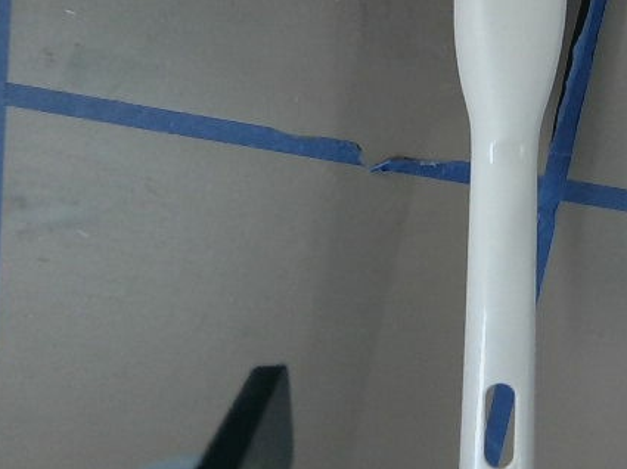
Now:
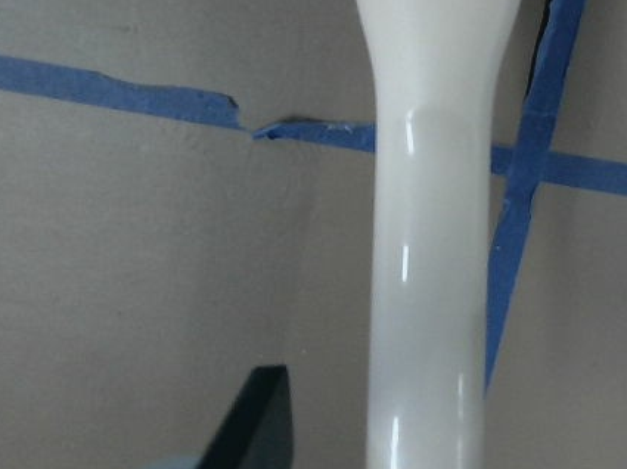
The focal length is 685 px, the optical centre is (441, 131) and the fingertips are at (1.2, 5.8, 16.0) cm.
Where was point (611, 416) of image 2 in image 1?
[613, 375]
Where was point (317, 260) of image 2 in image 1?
[408, 259]
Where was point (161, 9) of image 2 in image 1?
[317, 87]
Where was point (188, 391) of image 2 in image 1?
[309, 360]
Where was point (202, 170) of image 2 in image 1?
[334, 195]
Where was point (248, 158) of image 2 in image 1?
[366, 186]
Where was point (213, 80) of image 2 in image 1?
[346, 132]
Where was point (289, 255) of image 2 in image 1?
[389, 256]
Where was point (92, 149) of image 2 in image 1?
[262, 181]
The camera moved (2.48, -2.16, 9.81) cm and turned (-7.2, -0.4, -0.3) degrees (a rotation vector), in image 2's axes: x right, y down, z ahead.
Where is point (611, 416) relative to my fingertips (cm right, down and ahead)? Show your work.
In image 1: (613, 375)
Lens distortion: small
Corrected for the turn = (613, 375) rotated by (7.2, 0.4, 0.3) degrees = (611, 283)
Shift in y = 283 - 416 = -133 px
Pixels from centre = 283 - 131 = 152 px
Depth = (focal length * move down - pixels from centre * move ahead) / shift = (685 * (-2.16) - 152 * 9.81) / (-133) = (-1479.6 - 1491.12) / (-133) = -2970.72 / (-133) = 22.3 cm
Right of the camera = (x - centre x) * depth / focal length = (611 - 441) * 22.3 / 685 = 5.5 cm
Down from the camera = (y - centre y) * depth / focal length = (416 - 131) * 22.3 / 685 = 9.3 cm
From the fingertips = (right, down, depth) - fingertips = (5.5, 9.3, 22.3) - (1.2, 5.8, 16.0) = (4.3, 3.5, 6.3) cm
Is that point where the fingertips would close? no
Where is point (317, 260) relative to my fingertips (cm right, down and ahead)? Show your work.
In image 1: (408, 259)
Lens distortion: small
Corrected for the turn = (408, 259) rotated by (7.2, 0.4, 0.3) degrees = (413, 171)
Shift in x = 413 - 317 = 96 px
Pixels from centre = 413 - 441 = -28 px
Depth = (focal length * move right - pixels from centre * move ahead) / shift = (685 * 2.48 - (-28) * 9.81) / 96 = (1698.8 - (-274.68)) / 96 = 1973.48 / 96 = 20.6 cm
Right of the camera = (x - centre x) * depth / focal length = (317 - 441) * 20.6 / 685 = -3.7 cm
Down from the camera = (y - centre y) * depth / focal length = (260 - 131) * 20.6 / 685 = 3.9 cm
From the fingertips = (right, down, depth) - fingertips = (-3.7, 3.9, 20.6) - (1.2, 5.8, 16.0) = (-4.9, -1.9, 4.6) cm
Is that point where the fingertips would close? no
